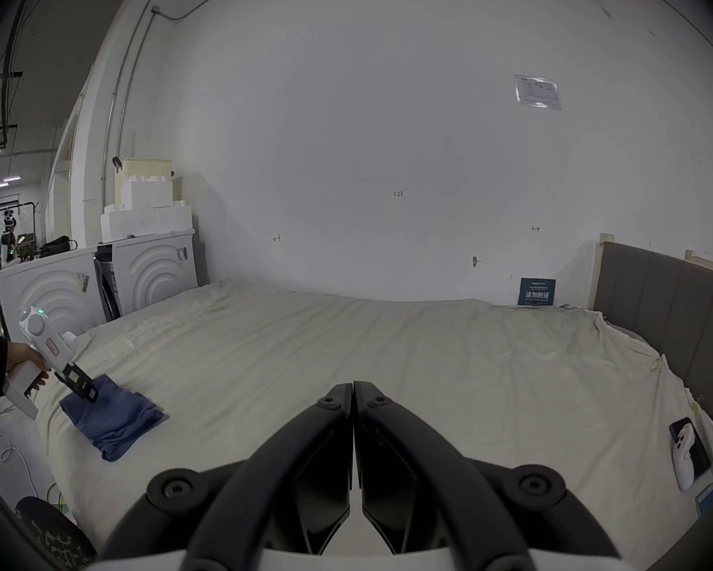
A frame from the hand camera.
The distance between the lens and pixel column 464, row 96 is 81.7 cm.
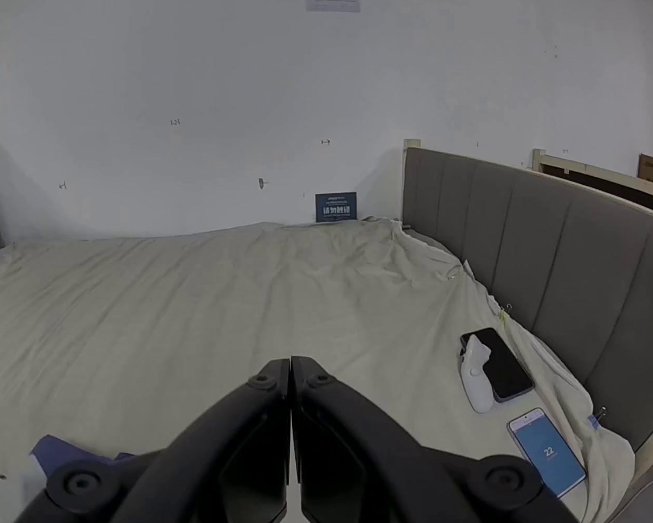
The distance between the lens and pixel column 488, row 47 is 103.2 cm.
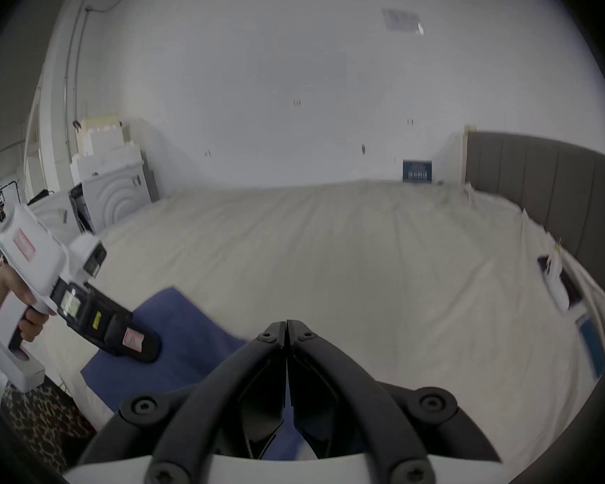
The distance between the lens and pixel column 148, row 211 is 95.1 cm.
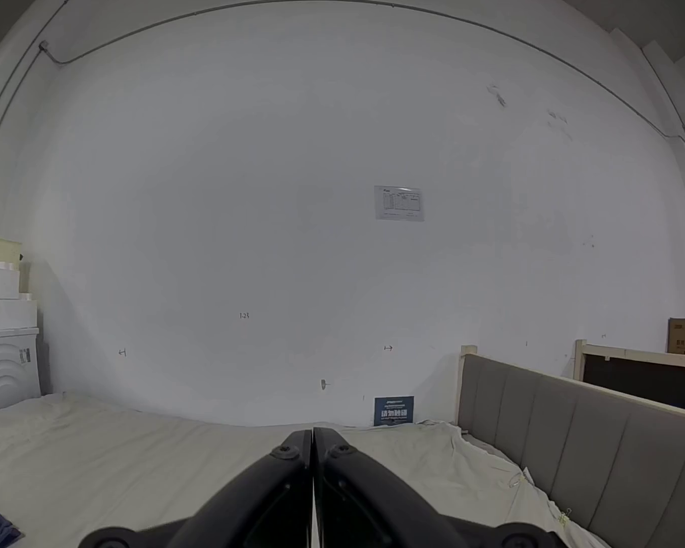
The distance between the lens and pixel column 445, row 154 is 132.2 cm.
